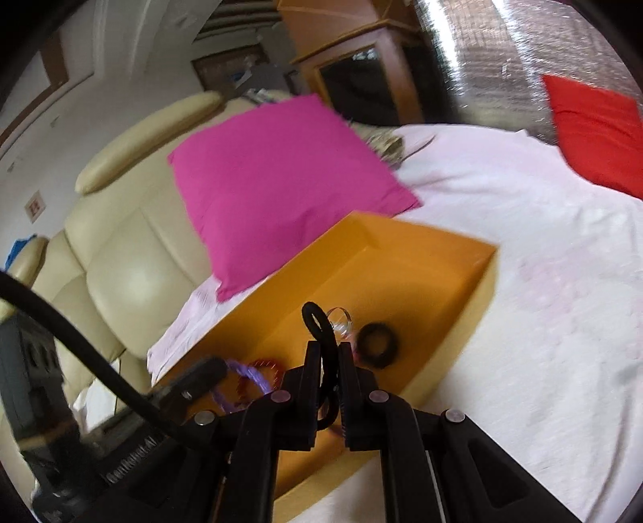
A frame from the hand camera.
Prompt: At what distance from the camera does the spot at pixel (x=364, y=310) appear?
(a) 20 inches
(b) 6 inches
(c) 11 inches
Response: c

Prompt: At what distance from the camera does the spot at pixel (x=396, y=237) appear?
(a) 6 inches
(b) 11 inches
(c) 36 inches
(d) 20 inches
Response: b

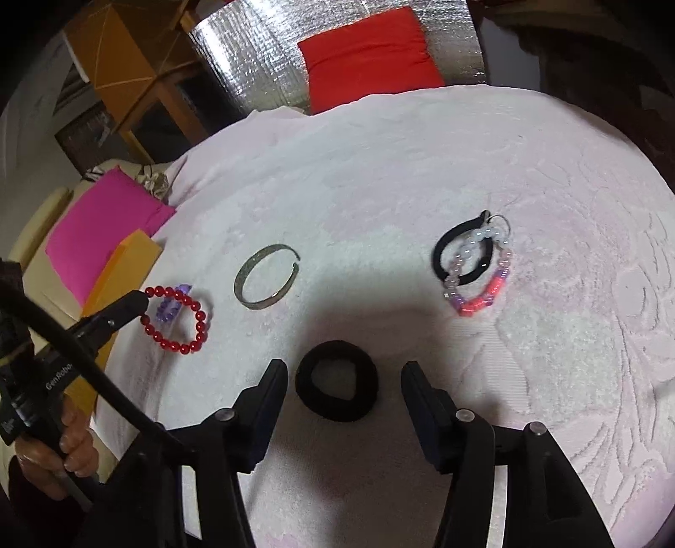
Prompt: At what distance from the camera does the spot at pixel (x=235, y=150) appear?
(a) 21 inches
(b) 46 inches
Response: a

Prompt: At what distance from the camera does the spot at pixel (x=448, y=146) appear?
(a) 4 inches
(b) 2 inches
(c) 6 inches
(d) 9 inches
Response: d

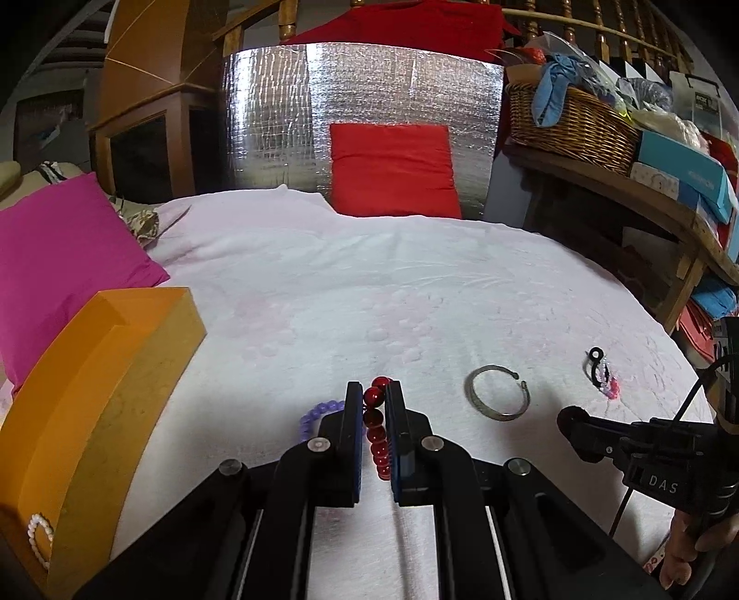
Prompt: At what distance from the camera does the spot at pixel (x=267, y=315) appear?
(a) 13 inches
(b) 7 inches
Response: a

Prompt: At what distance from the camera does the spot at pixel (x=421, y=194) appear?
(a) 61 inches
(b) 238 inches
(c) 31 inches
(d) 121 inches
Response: c

